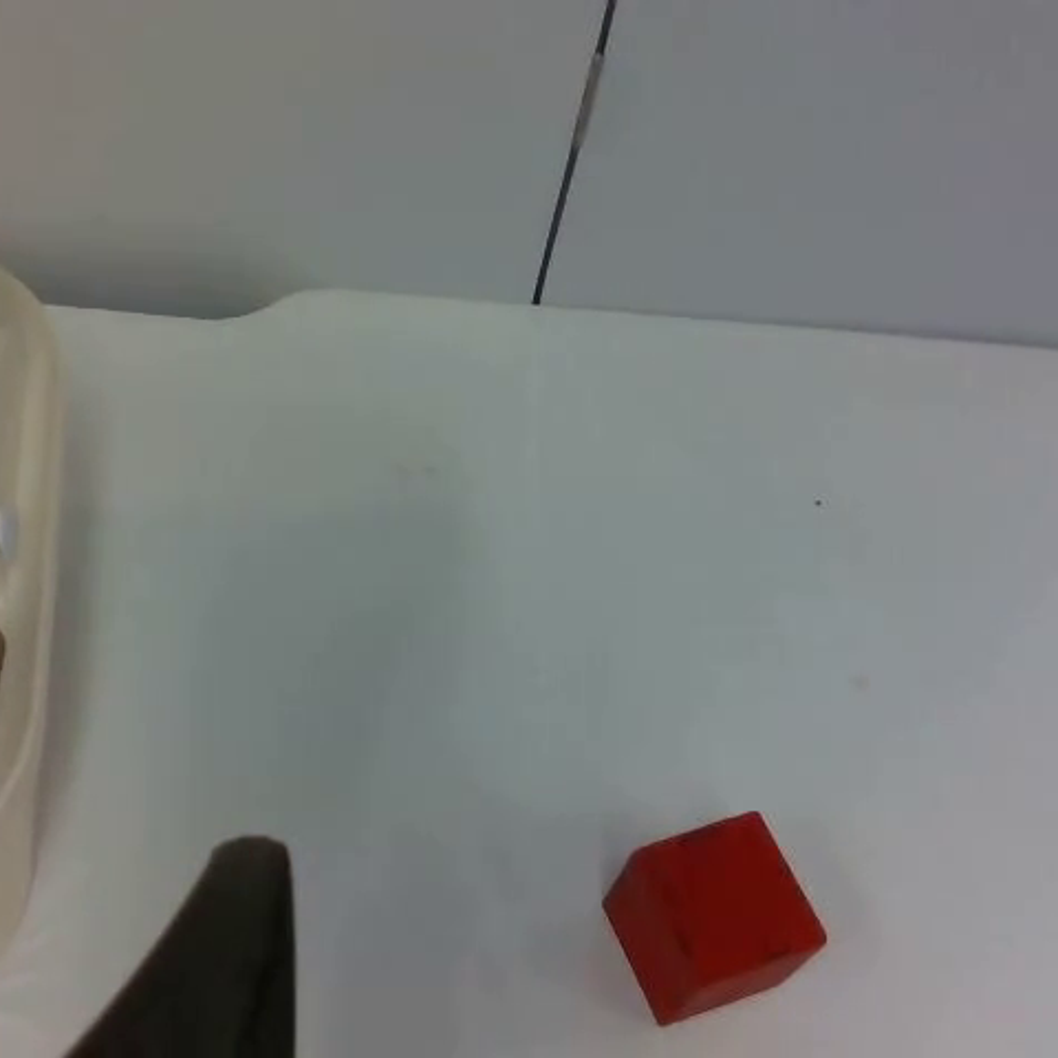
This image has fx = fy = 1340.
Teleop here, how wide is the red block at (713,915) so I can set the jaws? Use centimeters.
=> 6.7 centimeters
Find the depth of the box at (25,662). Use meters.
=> 0.390 meters
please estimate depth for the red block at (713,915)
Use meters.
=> 0.451 meters
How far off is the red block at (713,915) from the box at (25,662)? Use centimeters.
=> 24.1 centimeters
